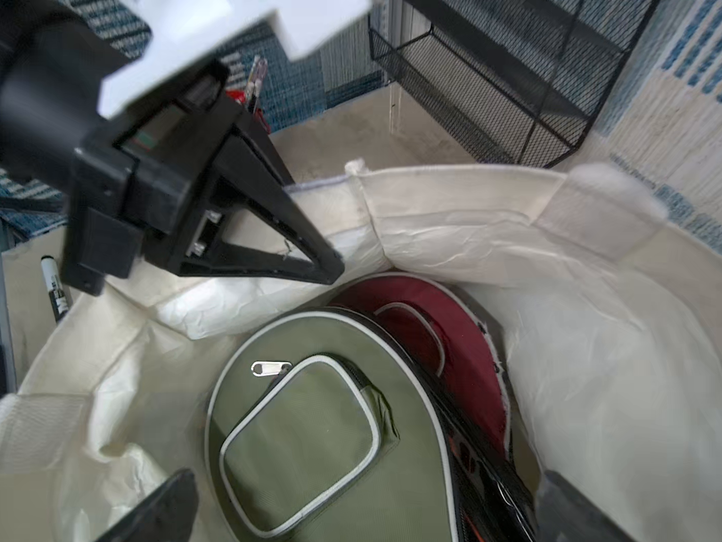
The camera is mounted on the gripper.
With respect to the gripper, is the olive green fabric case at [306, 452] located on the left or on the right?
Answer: Should be left.
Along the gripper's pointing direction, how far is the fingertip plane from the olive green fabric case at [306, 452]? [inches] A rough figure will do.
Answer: Looks like 5 in.
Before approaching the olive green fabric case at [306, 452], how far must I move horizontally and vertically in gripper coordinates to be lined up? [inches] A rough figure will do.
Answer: Move 2 in left and 5 in down.
